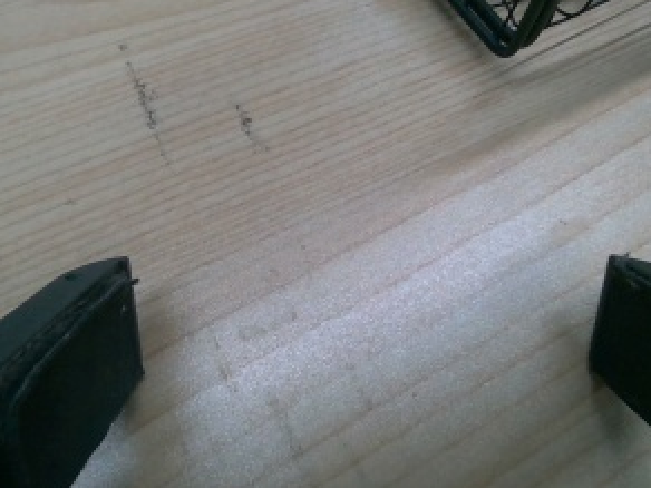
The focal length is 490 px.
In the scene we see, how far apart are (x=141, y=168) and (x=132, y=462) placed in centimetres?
6.5

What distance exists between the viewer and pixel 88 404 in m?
0.069

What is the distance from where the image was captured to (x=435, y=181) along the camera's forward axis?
0.115m

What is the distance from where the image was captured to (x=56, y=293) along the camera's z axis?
7.1 centimetres

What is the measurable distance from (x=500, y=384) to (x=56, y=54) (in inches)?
5.38

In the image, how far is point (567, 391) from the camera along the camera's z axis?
97 millimetres

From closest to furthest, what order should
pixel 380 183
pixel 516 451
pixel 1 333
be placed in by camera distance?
pixel 1 333, pixel 516 451, pixel 380 183

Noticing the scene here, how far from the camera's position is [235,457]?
9.2 centimetres

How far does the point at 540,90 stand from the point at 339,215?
63 millimetres

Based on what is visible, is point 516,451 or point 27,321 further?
point 516,451

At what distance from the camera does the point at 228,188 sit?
0.374ft

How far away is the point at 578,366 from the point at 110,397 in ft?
0.291

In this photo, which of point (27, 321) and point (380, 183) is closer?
point (27, 321)

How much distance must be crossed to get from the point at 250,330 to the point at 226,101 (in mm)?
60

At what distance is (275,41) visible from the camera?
13.1cm

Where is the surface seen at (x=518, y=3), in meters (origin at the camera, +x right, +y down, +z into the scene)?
(0.052, -0.065, 0.132)

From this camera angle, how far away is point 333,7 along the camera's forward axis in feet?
0.445

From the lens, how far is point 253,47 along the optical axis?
0.425 feet

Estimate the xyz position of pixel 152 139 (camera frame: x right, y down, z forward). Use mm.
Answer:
(-43, -26, 119)

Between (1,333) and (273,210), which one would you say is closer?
(1,333)

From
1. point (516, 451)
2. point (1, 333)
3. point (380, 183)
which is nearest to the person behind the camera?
point (1, 333)

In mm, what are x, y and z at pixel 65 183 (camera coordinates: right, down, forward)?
(-62, -14, 113)

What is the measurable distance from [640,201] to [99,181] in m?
0.127
